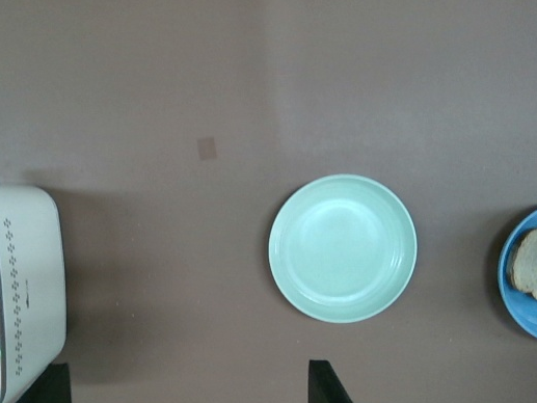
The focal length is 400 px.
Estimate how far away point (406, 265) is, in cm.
54.9
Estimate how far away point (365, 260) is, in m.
0.56
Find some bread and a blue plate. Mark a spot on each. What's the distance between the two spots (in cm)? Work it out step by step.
Bread: pixel (527, 268), depth ≈ 53.0 cm
Blue plate: pixel (529, 312), depth ≈ 55.1 cm
Gap across the image ≈ 6.6 cm
Depth gap = 55.1 - 53.0 = 2.1 cm
Straight-line distance = √(gap across the image² + depth gap²) = √(6.6² + 2.1²) = 6.9 cm
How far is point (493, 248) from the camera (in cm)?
56.0
